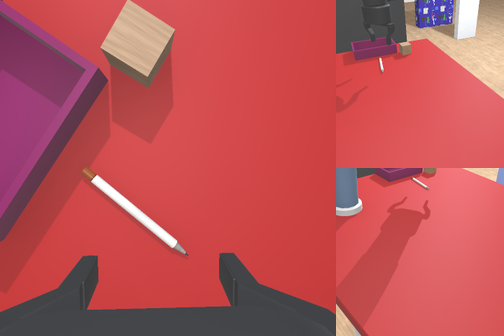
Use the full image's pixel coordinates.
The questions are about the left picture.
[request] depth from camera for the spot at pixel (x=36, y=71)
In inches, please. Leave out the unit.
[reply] 6.7
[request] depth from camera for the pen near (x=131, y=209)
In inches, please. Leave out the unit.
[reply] 7.3
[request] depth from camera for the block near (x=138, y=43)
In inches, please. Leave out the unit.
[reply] 5.6
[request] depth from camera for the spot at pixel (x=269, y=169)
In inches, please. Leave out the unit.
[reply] 7.7
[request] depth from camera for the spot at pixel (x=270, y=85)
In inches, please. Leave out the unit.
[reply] 7.3
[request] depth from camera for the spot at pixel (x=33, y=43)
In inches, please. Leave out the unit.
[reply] 6.6
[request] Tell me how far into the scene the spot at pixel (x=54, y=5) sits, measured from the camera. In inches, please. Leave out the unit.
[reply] 6.6
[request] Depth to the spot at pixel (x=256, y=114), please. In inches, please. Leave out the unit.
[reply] 7.4
